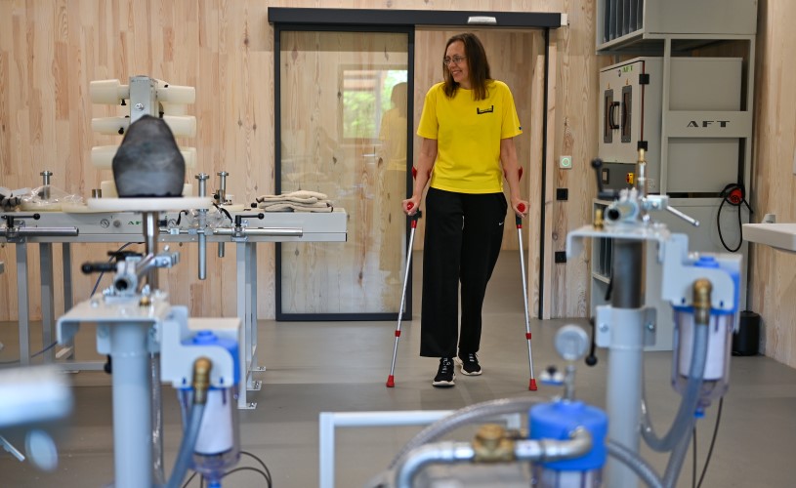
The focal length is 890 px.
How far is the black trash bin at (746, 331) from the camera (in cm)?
514.1
